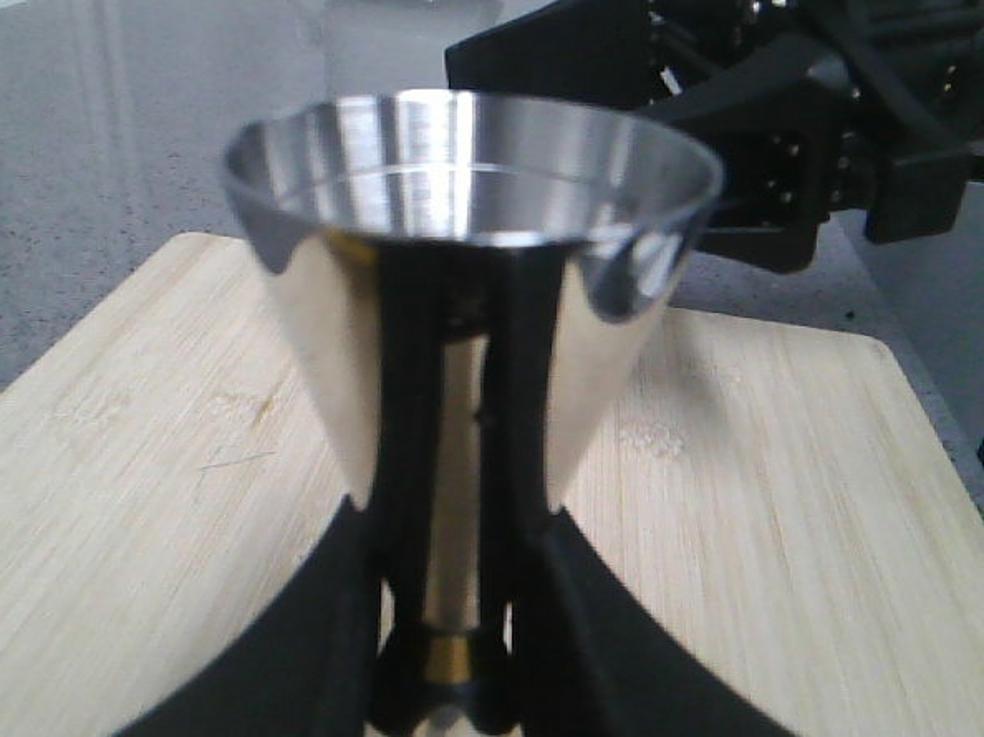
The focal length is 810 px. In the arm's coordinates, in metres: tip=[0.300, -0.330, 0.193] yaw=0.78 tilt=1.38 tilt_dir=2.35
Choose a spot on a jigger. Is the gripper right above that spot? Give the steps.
Jigger: pixel (463, 290)
Where the gripper would land: below the image
Gap right in the image ≈ -0.002 m
Gap up in the image ≈ -0.028 m (as if seen from straight overhead; perspective puts the point's pixel above the landing spot)
Image right, in the arm's axes = (cos(yaw), sin(yaw)) = (cos(0.78), sin(0.78)) = (0.711, 0.703)
Image up, in the arm's axes = (-sin(yaw), cos(yaw)) = (-0.703, 0.711)
Move = gap right * image right + gap up * image up = -0.002 * (0.711, 0.703) + (-0.028) * (-0.703, 0.711) = (0.018, -0.021) m
Target = tip + move = (0.300, -0.330) + (0.018, -0.021) = (0.318, -0.351) m
Length of the move = sqrt(0.018^2 + (-0.021)^2) = 0.028 m
Lined up (within 0.02 m)? 0.028 >= 0.02, so no
